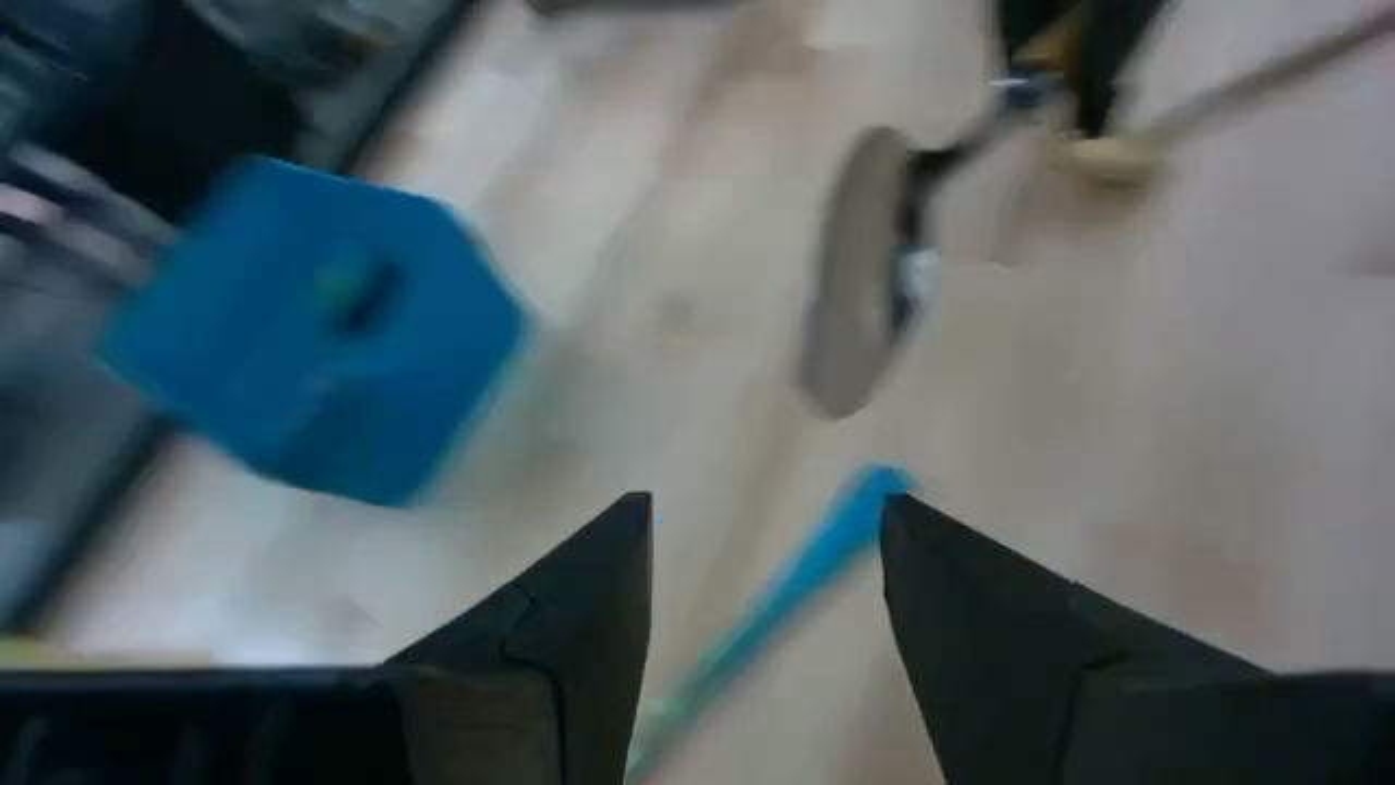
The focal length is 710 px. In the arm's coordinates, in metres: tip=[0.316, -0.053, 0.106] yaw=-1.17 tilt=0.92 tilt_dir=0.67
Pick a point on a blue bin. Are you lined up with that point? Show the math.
Blue bin: at (317, 336)
Spot straight below the gripper: (873, 657)
Offset right in the image ≈ -0.280 m
Offset up in the image ≈ 0.184 m
Image right, in the arm's axes = (cos(yaw), sin(yaw)) = (cos(-1.17), sin(-1.17)) = (0.390, -0.921)
Image up, in the arm's axes = (-sin(yaw), cos(yaw)) = (0.921, 0.390)
Move = offset right × image right + offset up × image up = -0.280 × (0.390, -0.921) + 0.184 × (0.921, 0.390) = (0.060, 0.330) m
Target = tip + move = (0.316, -0.053) + (0.060, 0.330) = (0.376, 0.277) m
Distance to move = √(0.060² + 0.330²) = 0.335 m
Lined up (within 0.02 m)? 0.335 ≥ 0.02, so no
